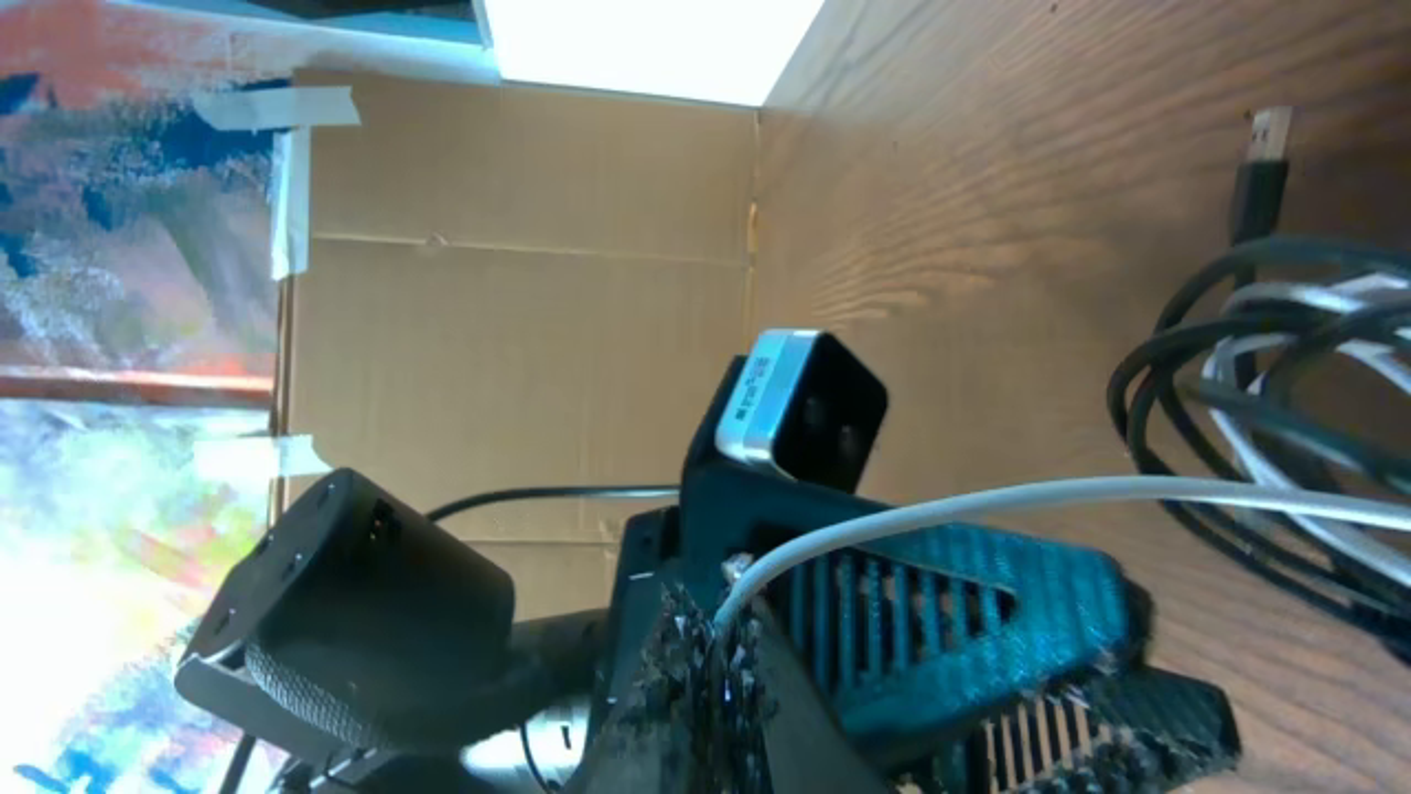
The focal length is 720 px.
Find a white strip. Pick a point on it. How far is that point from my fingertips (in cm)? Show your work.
Where the fingertips would meet: at (697, 656), depth ≈ 9.5 cm
White strip: at (311, 106), depth ≈ 88.7 cm
Forward = object depth - fingertip depth = 88.7 - 9.5 = 79.2 cm
Right of the fingertips ≈ -48.3 cm
Down from the fingertips ≈ -39.3 cm
Total distance = √(forward² + right² + down²) = √(79.2² + (-48.3)² + (-39.3)²) = 100.7 cm
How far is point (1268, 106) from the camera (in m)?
0.238
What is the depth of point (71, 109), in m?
0.847
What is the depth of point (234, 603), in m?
0.180
